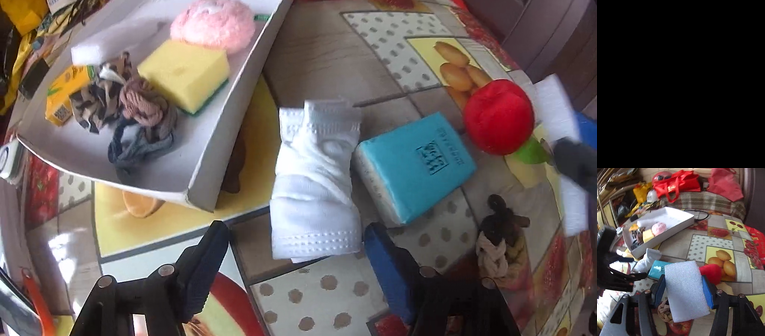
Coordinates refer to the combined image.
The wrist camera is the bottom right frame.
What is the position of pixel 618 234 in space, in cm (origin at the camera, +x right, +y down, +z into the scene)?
(-40.0, -12.0, 38.6)

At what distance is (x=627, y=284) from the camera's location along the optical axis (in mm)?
116

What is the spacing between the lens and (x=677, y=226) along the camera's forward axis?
0.294 meters

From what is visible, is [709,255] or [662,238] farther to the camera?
[662,238]

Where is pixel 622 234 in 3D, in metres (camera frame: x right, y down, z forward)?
(-0.370, -0.115, 0.393)

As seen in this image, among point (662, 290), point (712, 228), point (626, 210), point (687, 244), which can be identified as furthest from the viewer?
point (626, 210)

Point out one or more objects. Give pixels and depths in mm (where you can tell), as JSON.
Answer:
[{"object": "white foam block", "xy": [685, 289], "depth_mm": 108}, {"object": "plaid cushion", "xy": [710, 201], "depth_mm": 492}, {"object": "red packet", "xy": [760, 248]}]

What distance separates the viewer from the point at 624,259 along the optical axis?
19.3cm

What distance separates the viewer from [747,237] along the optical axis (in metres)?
0.277

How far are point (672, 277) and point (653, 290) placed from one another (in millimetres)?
42

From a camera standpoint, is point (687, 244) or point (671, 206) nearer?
point (687, 244)

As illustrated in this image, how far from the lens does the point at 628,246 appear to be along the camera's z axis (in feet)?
0.865

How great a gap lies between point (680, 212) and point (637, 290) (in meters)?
0.392

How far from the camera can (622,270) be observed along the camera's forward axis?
219mm

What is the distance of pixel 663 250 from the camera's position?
0.267 meters

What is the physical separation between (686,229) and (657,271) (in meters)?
0.224

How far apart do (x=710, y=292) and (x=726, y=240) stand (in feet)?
0.836

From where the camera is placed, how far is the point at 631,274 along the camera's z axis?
0.483ft
